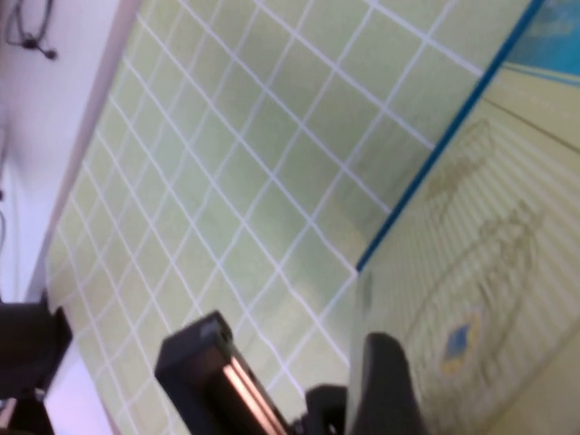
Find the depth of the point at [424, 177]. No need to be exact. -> 0.27 m
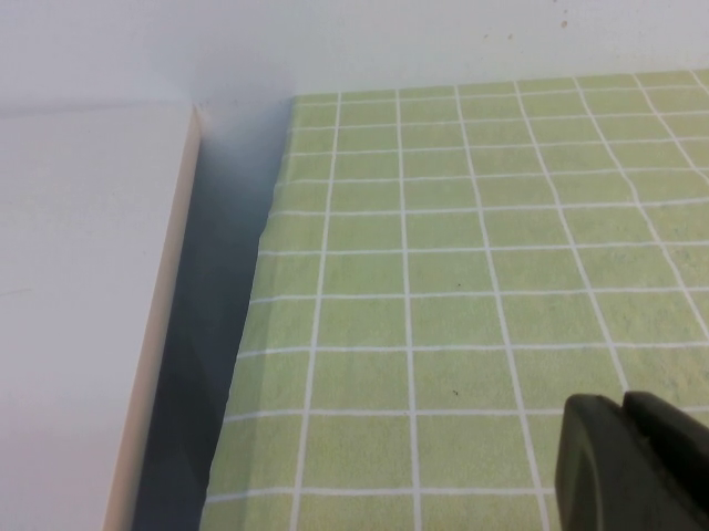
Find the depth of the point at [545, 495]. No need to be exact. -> 0.29 m
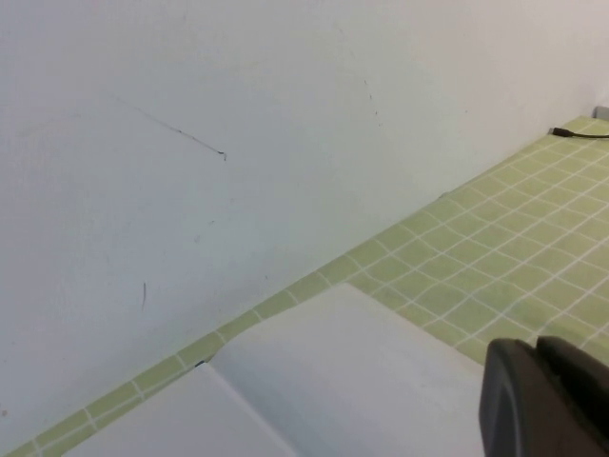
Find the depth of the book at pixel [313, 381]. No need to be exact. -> 0.55 m
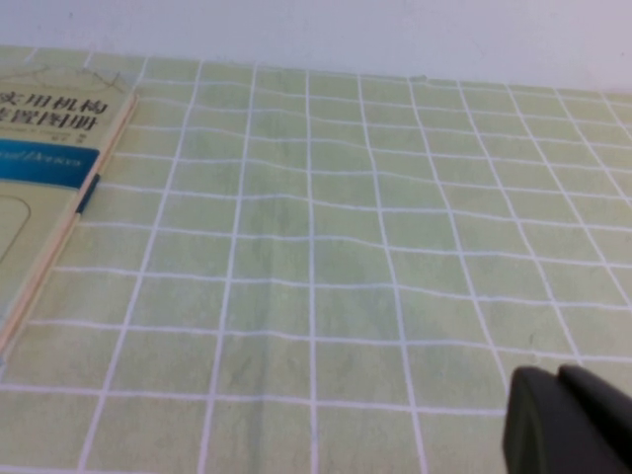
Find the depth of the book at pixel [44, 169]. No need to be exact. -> 0.36 m
